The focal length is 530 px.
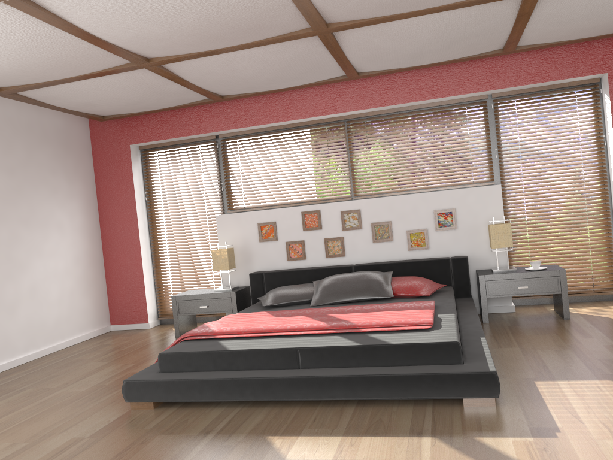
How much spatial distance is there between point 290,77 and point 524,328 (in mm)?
2909

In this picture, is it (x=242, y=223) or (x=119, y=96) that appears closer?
(x=119, y=96)

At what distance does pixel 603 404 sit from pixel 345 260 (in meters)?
3.00

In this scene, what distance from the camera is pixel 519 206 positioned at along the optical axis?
518 centimetres

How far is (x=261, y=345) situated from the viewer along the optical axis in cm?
326

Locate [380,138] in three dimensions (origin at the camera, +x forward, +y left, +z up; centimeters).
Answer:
(549, -76, 94)

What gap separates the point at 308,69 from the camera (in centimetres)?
458

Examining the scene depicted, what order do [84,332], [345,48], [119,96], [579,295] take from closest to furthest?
[345,48]
[119,96]
[579,295]
[84,332]

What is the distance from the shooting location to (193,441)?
267 cm

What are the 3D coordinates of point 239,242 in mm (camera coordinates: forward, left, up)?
(5637, 715, -137)

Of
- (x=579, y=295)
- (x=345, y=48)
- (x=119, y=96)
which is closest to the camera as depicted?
(x=345, y=48)

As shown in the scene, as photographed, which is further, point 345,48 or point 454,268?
point 454,268

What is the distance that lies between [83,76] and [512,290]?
13.0 ft

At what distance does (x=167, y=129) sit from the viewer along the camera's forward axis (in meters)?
5.90

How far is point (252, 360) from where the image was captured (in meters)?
3.19

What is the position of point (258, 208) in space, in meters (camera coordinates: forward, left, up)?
(5.84, 0.53, 0.24)

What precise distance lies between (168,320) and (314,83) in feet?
10.5

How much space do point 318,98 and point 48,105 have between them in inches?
102

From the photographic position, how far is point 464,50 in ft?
14.7

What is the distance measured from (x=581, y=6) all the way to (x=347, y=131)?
2.45 meters

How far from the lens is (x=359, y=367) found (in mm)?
3019

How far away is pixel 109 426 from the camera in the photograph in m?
3.01
